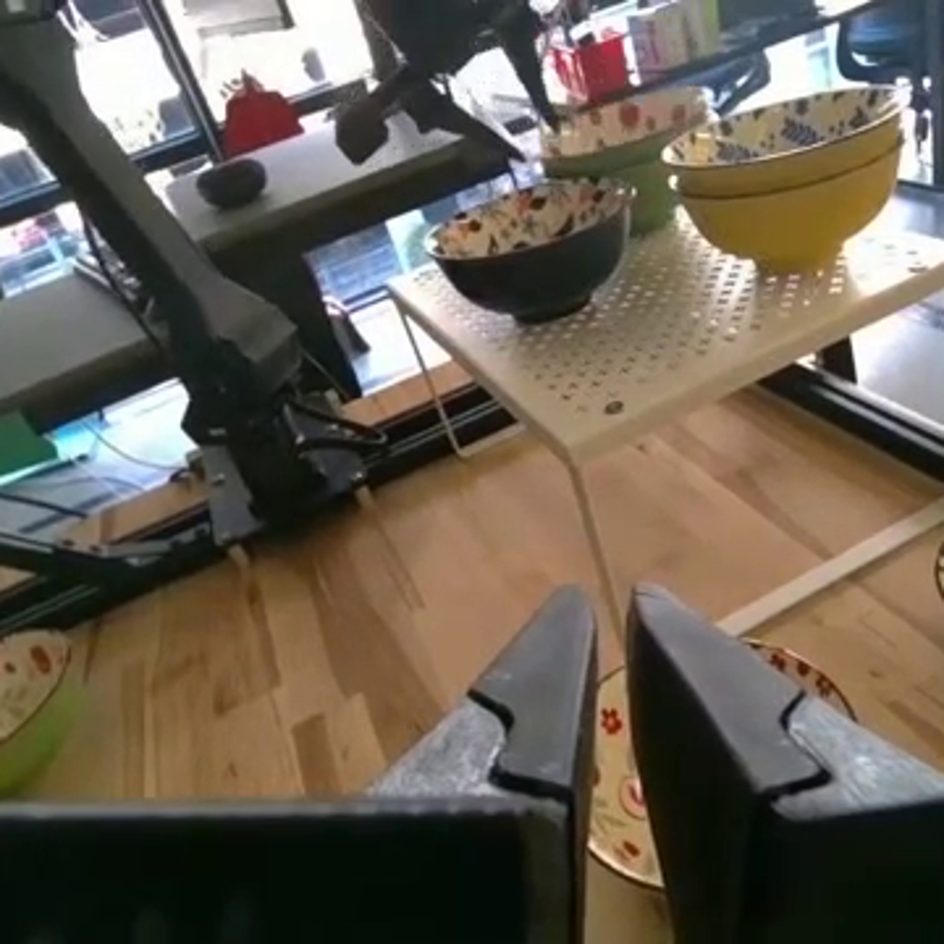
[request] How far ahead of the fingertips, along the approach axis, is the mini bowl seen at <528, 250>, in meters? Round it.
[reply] About 0.35 m.
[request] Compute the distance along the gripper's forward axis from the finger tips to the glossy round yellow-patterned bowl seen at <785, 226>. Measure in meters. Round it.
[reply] Around 0.33 m forward.
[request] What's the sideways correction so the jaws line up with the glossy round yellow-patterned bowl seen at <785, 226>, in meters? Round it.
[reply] 0.11 m to the right, more or less.
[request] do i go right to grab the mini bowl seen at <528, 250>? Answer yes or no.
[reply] No.
